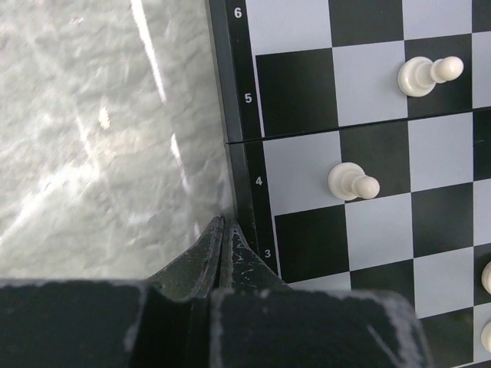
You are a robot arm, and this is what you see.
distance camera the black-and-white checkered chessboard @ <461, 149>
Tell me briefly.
Measured from the camera, the black-and-white checkered chessboard @ <461, 149> is 14.6 centimeters away.
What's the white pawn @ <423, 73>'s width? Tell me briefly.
The true width of the white pawn @ <423, 73> is 1.3 centimeters.
